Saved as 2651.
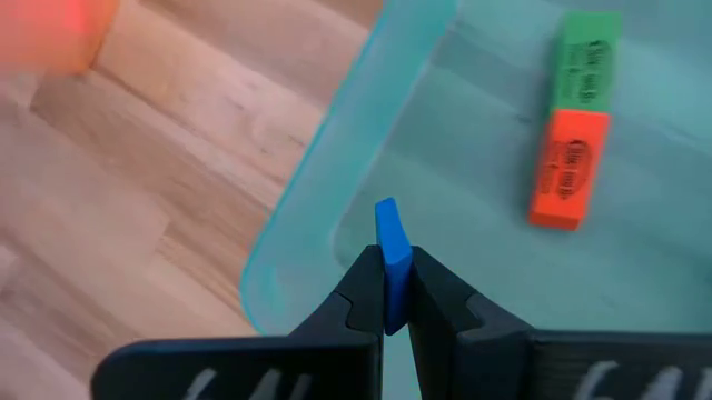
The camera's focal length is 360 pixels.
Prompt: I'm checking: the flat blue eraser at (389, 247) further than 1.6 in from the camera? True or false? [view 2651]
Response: true

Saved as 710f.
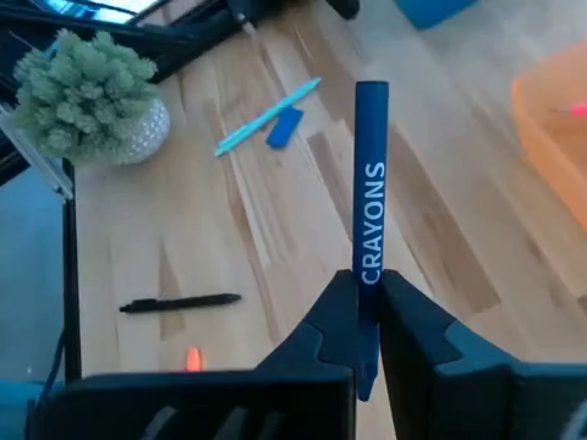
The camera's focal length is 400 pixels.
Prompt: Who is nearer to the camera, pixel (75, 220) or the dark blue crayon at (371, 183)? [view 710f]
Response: the dark blue crayon at (371, 183)

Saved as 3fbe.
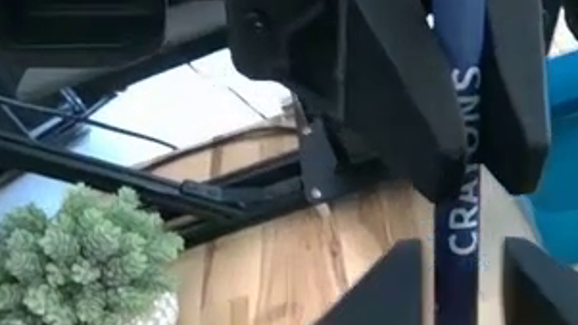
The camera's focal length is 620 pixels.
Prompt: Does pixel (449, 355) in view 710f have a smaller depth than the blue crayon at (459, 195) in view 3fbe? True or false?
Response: true

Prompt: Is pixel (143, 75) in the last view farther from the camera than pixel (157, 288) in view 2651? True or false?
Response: true

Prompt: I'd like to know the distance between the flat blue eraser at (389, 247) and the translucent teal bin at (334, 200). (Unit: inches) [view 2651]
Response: approx. 3.5 in

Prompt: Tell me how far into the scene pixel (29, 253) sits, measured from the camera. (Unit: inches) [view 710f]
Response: approx. 78.8 in

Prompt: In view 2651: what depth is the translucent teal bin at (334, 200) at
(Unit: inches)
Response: approx. 7.2 in

